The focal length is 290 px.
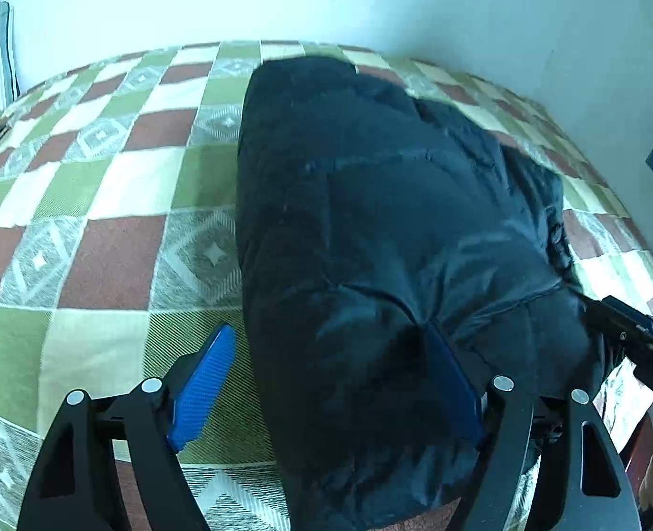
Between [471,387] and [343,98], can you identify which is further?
[343,98]

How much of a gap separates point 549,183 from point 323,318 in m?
0.229

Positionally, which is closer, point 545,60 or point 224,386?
point 224,386

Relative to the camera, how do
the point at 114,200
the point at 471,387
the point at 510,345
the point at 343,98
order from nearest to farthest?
1. the point at 471,387
2. the point at 510,345
3. the point at 343,98
4. the point at 114,200

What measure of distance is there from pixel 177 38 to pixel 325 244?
0.785m

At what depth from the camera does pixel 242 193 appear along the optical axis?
0.591 feet

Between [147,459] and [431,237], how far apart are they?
0.139 metres

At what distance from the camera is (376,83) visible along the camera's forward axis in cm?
20.7

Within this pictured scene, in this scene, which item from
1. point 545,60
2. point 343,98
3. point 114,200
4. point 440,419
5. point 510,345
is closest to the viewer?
point 440,419

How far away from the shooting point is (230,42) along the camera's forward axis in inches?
21.04

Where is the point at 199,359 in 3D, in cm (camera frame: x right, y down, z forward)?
(-4.1, 3.1, 8.7)

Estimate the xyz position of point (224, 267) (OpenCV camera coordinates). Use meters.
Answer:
(-0.080, 0.002, 0.222)

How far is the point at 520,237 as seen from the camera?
0.500ft

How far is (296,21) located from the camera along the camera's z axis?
0.552 m

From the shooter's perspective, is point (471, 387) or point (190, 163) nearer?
point (471, 387)

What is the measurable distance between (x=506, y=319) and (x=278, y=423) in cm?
11.4

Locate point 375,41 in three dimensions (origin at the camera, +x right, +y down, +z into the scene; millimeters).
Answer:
(135, -607, 623)

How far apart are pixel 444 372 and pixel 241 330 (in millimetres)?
141

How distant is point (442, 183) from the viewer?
15.6cm

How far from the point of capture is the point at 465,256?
134 mm

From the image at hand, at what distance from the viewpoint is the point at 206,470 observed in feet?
0.422

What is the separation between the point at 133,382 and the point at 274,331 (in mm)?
117

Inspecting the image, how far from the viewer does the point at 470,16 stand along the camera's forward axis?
21.92 inches
